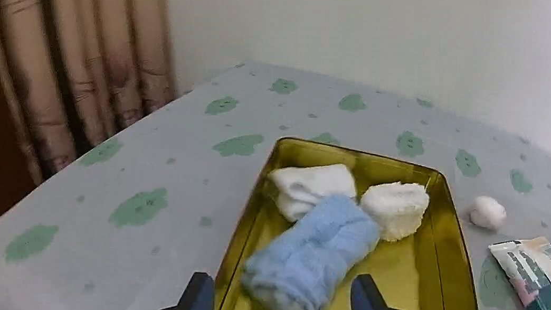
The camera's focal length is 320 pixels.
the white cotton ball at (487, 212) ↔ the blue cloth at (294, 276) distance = 23.9 cm
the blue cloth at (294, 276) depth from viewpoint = 21.3 cm
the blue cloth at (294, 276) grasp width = 5.6 cm
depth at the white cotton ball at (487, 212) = 30.4 cm
